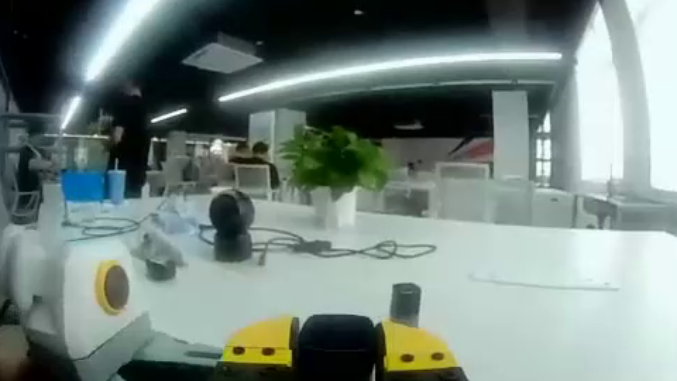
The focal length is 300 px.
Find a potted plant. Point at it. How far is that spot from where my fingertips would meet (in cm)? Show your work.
Where the fingertips would meet: pixel (374, 301), depth ≈ 12.8 cm
Potted plant: pixel (333, 161), depth ≈ 86.3 cm
Ahead = object depth - fingertip depth = 86.3 - 12.8 = 73.5 cm
Right of the fingertips ≈ -5.7 cm
Down from the fingertips ≈ -10.7 cm
Distance = sqrt(ahead^2 + right^2 + down^2) = sqrt(73.5^2 + (-5.7)^2 + (-10.7)^2) = 74.5 cm
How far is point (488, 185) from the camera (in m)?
1.262
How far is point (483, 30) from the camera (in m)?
2.908
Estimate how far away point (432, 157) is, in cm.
467.1
